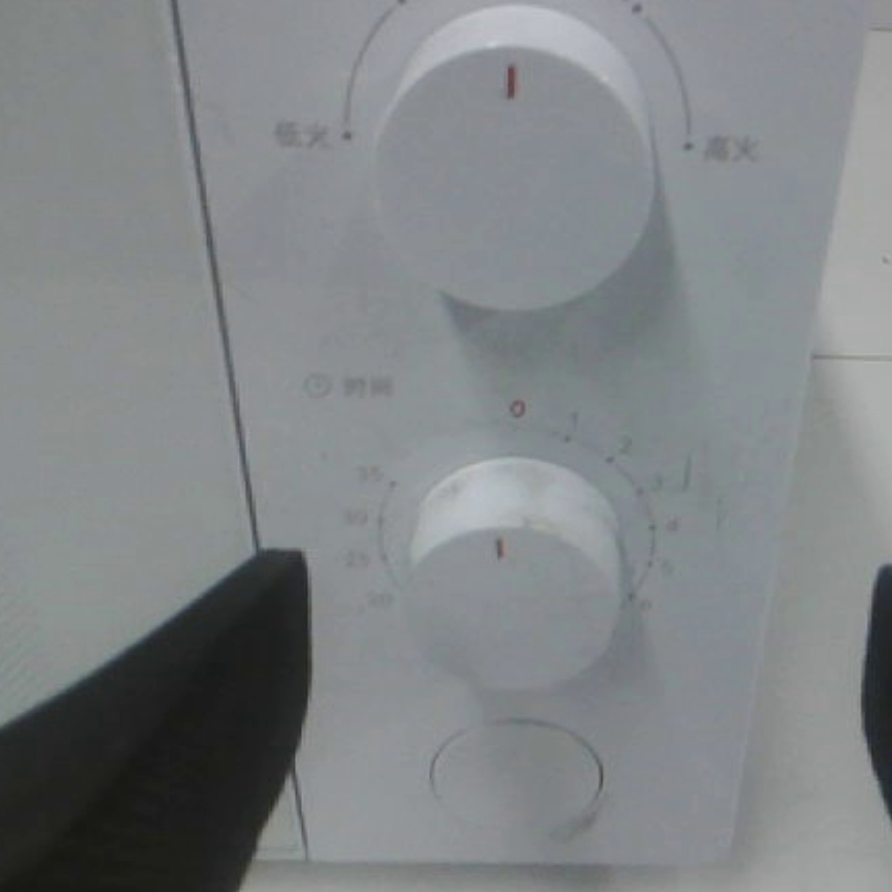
(1) do i go right to grab the round button? (Y/N)
Solution: N
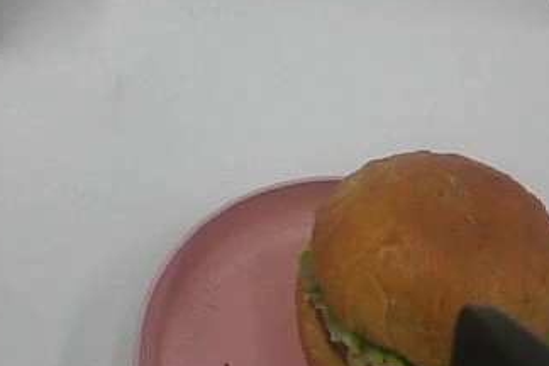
(2) do i go right to grab the burger located at <439, 290>? (Y/N)
Solution: Y
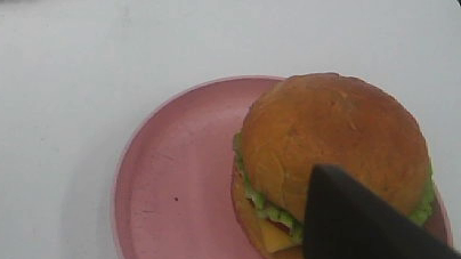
(3) do i go right to grab the pink plate located at <174, 221>? (Y/N)
Solution: Y
